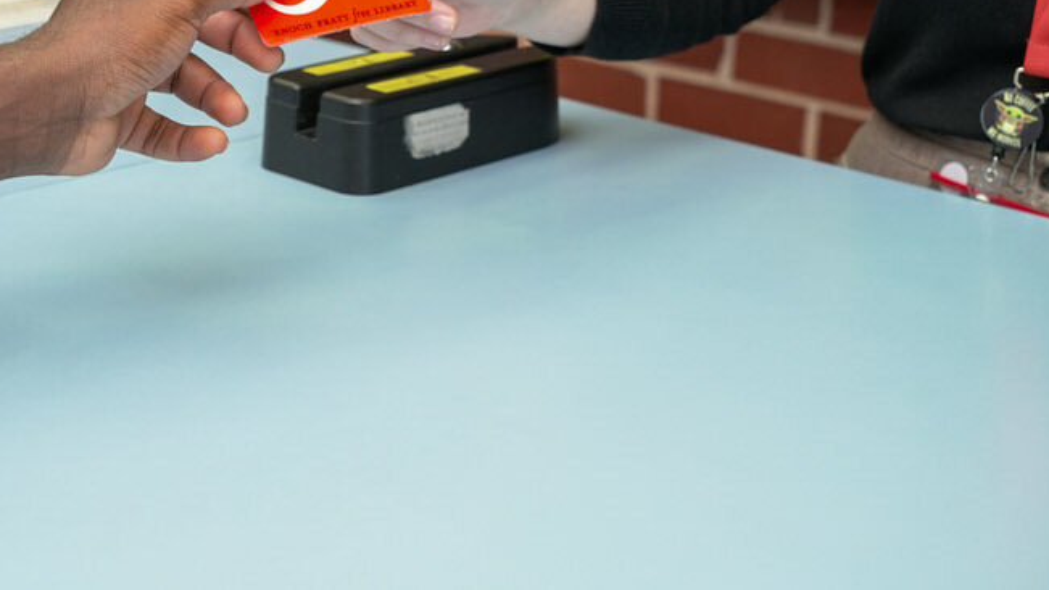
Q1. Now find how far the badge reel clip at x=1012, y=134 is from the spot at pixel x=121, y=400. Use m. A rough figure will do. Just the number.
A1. 0.46

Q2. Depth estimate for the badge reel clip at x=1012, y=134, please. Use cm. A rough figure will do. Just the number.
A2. 116

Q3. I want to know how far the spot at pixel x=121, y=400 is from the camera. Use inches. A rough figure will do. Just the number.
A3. 37

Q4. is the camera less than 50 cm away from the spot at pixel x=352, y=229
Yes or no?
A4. No.

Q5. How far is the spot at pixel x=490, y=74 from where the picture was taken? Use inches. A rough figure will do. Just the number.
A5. 46

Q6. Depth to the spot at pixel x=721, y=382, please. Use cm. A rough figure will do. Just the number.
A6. 97

